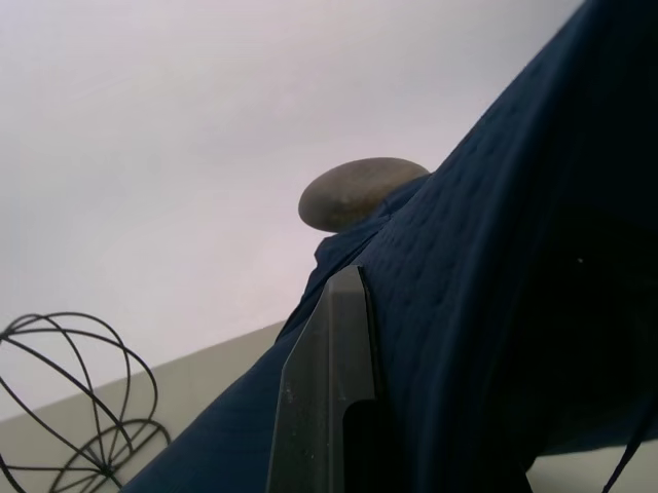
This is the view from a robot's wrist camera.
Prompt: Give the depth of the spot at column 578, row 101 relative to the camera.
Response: 66mm

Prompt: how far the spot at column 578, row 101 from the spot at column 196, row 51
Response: 447mm

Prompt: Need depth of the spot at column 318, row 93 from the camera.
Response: 482mm

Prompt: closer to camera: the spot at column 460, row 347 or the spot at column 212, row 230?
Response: The spot at column 460, row 347

